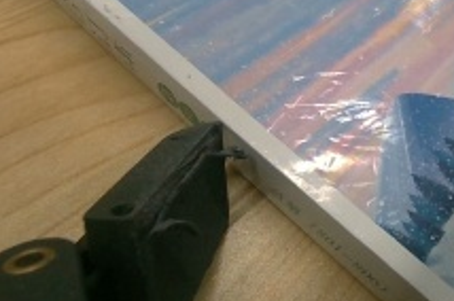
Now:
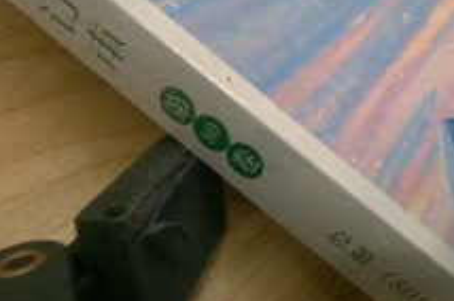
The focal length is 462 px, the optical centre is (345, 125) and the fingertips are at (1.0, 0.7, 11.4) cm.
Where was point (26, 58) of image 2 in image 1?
[48, 33]
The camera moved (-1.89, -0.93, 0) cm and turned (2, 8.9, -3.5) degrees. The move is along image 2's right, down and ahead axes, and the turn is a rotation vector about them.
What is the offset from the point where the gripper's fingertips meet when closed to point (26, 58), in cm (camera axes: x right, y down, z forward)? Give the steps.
Same point in image 1: (48, 33)
Lens distortion: small
Corrected for the turn = (48, 33) rotated by (-2, -8.9, 3.5) degrees = (-56, 17)
Parallax in x = -56 - 26 = -82 px
Pixels from centre = -56 - 345 = -401 px
Depth = (focal length * move right - pixels from centre * move ahead) / parallax = (462 * (-1.89) - (-401) * 0) / (-82) = (-873.18 - 0) / (-82) = -873.18 / (-82) = 10.6 cm
Right of the camera = (x - centre x) * depth / focal length = (26 - 345) * 10.6 / 462 = -7.3 cm
Down from the camera = (y - centre y) * depth / focal length = (58 - 125) * 10.6 / 462 = -1.5 cm
Offset = (right, down, depth) - fingertips = (-7.3, -1.5, 10.6) - (1.0, 0.7, 11.4) = (-8.3, -2.2, -0.8) cm
Between the fingers? no
